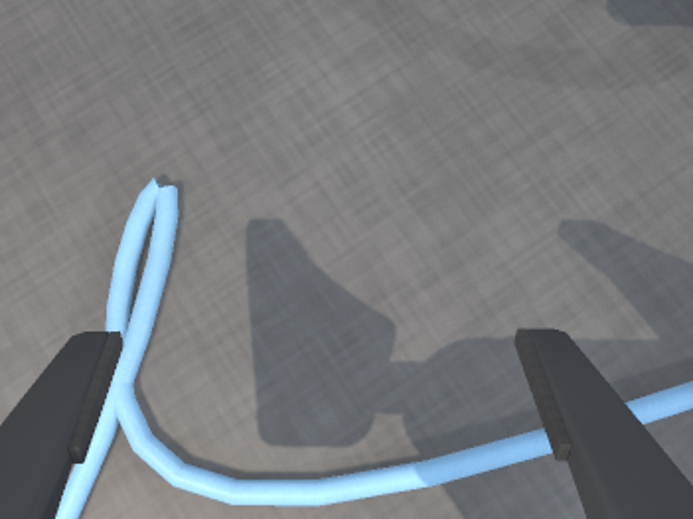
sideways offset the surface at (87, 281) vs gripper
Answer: 2.8 inches to the left
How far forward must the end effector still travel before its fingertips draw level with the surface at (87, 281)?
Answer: 2.6 inches
